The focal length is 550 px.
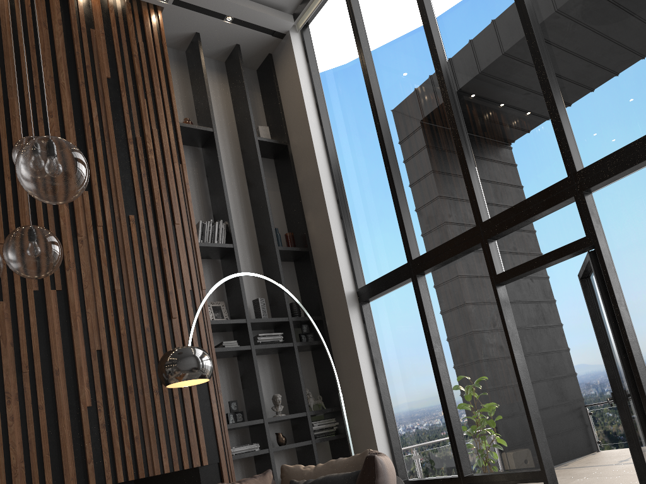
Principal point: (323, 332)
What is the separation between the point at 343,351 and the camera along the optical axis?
595 cm

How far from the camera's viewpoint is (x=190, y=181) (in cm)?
607

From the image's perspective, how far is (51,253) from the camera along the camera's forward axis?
2413 millimetres

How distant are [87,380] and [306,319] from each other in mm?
2410

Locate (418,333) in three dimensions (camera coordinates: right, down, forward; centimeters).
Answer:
(94, 2, 541)

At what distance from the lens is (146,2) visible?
5771 millimetres

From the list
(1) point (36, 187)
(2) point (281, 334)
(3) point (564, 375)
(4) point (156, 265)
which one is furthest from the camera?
(3) point (564, 375)

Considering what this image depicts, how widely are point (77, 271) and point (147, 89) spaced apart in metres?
2.12

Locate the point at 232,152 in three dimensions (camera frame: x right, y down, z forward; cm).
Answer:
(-107, -211, 650)

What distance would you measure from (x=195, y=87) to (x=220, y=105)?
0.37 metres

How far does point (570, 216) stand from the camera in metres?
4.10

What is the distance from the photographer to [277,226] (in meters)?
6.59

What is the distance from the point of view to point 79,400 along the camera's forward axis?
4374mm

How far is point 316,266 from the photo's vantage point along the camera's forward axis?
6.28 meters

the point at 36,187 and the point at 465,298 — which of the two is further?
the point at 465,298

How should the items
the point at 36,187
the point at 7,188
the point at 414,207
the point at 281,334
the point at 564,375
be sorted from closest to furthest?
1. the point at 36,187
2. the point at 7,188
3. the point at 414,207
4. the point at 281,334
5. the point at 564,375

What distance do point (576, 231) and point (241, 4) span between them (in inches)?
173

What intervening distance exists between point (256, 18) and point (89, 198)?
303cm

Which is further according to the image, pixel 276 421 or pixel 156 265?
pixel 276 421

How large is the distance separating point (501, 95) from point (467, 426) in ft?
9.32

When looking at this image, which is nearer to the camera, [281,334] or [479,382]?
[479,382]

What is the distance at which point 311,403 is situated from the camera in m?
5.95

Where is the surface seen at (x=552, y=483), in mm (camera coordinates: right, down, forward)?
(1772, 1175, 4266)
